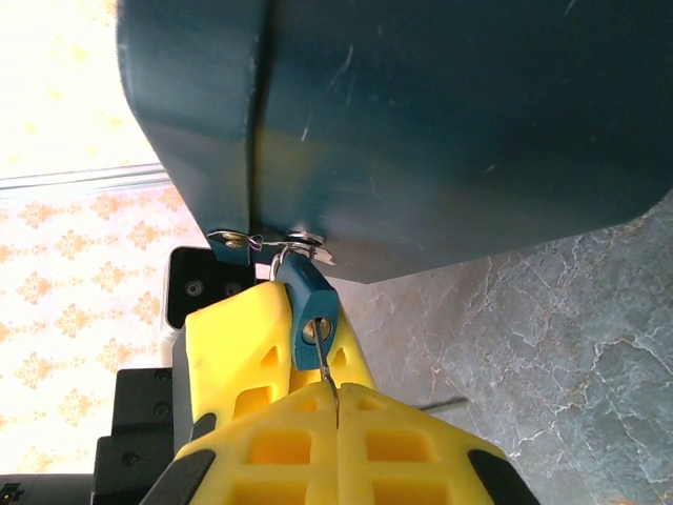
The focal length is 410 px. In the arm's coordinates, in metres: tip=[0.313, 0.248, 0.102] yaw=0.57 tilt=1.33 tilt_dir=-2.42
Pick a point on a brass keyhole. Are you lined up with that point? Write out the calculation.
Brass keyhole: at (317, 331)
Where the gripper would land, going straight down: (651, 334)
Gap right in the picture ≈ -0.021 m
Gap up in the picture ≈ 0.003 m
Picture right, in the arm's axes = (cos(yaw), sin(yaw)) = (cos(0.57), sin(0.57)) = (0.842, 0.540)
Picture up, in the arm's axes = (-sin(yaw), cos(yaw)) = (-0.540, 0.842)
Move = gap right × picture right + gap up × picture up = -0.021 × (0.842, 0.540) + 0.003 × (-0.540, 0.842) = (-0.019, -0.009) m
Target = tip + move = (0.313, 0.248) + (-0.019, -0.009) = (0.294, 0.239) m
Distance to move = √((-0.019)² + (-0.009)²) = 0.021 m
Lined up (within 0.02 m)? 0.021 ≥ 0.02, so no
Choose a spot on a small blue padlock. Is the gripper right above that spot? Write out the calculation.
Small blue padlock: at (307, 305)
Where the gripper would land, going straight down: (651, 334)
Gap right in the picture ≈ -0.023 m
Gap up in the picture ≈ 0.010 m
Picture right, in the arm's axes = (cos(yaw), sin(yaw)) = (cos(0.57), sin(0.57)) = (0.842, 0.540)
Picture up, in the arm's axes = (-sin(yaw), cos(yaw)) = (-0.540, 0.842)
Move = gap right × picture right + gap up × picture up = -0.023 × (0.842, 0.540) + 0.010 × (-0.540, 0.842) = (-0.025, -0.004) m
Target = tip + move = (0.313, 0.248) + (-0.025, -0.004) = (0.288, 0.244) m
Distance to move = √((-0.025)² + (-0.004)²) = 0.025 m
Lined up (within 0.02 m)? 0.025 ≥ 0.02, so no
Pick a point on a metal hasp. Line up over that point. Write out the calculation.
Metal hasp: at (300, 242)
Where the gripper would land, going straight down: (651, 334)
Gap right in the picture ≈ -0.045 m
Gap up in the picture ≈ 0.016 m
Picture right, in the arm's axes = (cos(yaw), sin(yaw)) = (cos(0.57), sin(0.57)) = (0.842, 0.540)
Picture up, in the arm's axes = (-sin(yaw), cos(yaw)) = (-0.540, 0.842)
Move = gap right × picture right + gap up × picture up = -0.045 × (0.842, 0.540) + 0.016 × (-0.540, 0.842) = (-0.047, -0.011) m
Target = tip + move = (0.313, 0.248) + (-0.047, -0.011) = (0.266, 0.237) m
Distance to move = √((-0.047)² + (-0.011)²) = 0.048 m
Lined up before the move (within 0.02 m)? 0.048 ≥ 0.02, so no
